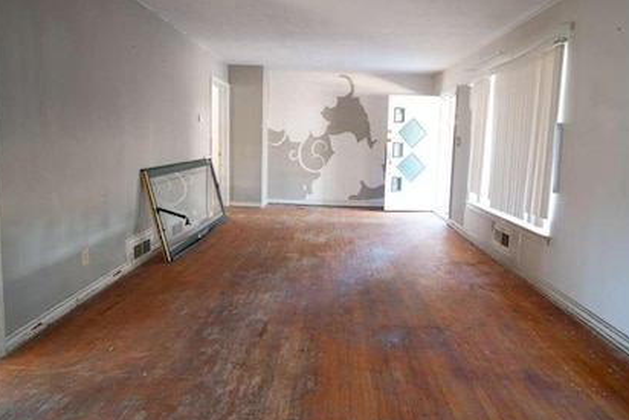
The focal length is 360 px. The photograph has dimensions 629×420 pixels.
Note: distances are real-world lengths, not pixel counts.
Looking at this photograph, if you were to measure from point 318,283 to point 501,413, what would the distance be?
5.64 feet

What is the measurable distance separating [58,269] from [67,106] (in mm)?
1085

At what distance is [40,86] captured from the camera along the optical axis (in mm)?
2216

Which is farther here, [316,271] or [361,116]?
[361,116]

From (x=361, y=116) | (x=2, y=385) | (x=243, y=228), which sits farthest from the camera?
(x=361, y=116)

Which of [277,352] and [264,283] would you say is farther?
[264,283]

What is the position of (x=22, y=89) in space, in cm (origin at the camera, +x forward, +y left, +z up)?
(209, 165, 70)

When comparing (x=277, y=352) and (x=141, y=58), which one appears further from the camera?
(x=141, y=58)

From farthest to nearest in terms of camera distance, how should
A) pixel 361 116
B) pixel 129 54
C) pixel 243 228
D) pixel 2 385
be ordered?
pixel 361 116 → pixel 243 228 → pixel 129 54 → pixel 2 385

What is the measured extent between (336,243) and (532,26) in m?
2.99

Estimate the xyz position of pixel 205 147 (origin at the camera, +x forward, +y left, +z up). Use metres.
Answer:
(5.09, 1.51, 0.90)

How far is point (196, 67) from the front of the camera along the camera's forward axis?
4.61 m

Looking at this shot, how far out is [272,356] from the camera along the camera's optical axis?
2173 mm

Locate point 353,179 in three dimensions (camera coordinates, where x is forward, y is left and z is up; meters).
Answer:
(6.54, -0.73, 0.59)

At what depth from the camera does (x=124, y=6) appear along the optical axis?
299 cm

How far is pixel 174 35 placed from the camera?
3.94 m

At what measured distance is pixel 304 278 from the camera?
331 cm

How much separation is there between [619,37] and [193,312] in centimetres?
334

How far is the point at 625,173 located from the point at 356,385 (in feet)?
6.61

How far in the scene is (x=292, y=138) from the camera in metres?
6.47

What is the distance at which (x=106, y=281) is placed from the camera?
121 inches

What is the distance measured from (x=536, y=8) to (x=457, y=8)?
0.66 meters

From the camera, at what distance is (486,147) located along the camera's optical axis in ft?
13.3
